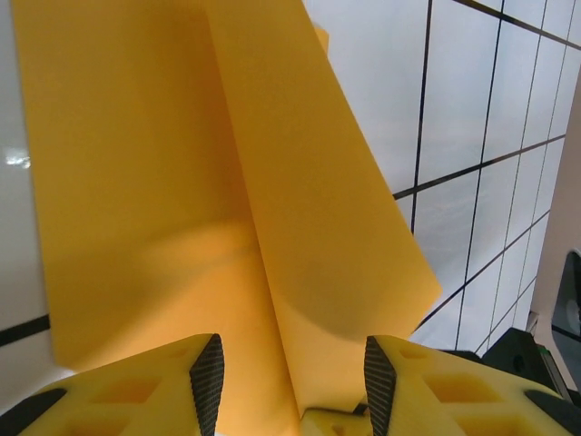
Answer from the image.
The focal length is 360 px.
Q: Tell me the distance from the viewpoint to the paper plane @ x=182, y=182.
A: 10.2 cm
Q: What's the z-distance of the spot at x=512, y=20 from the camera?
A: 25.1 cm
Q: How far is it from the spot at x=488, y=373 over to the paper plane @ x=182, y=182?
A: 8.7 cm
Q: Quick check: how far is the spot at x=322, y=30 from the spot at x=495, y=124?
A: 20.3 cm
